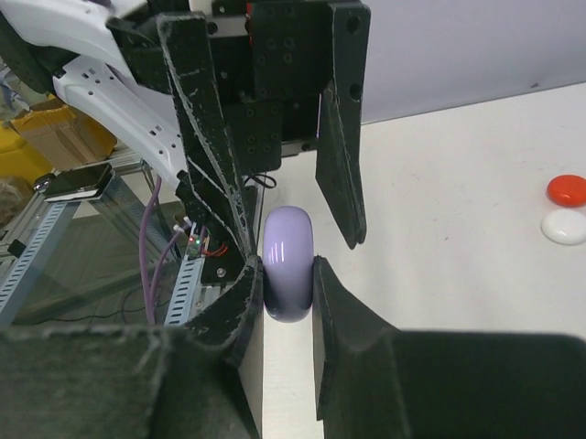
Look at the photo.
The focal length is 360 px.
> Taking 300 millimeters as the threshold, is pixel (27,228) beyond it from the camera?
yes
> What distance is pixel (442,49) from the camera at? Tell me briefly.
659 millimeters from the camera.
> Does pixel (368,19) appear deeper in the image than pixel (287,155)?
no
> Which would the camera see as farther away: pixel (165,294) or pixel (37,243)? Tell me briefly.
Pixel (37,243) is more distant.
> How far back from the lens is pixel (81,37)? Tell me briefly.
I'd say 334 millimeters.
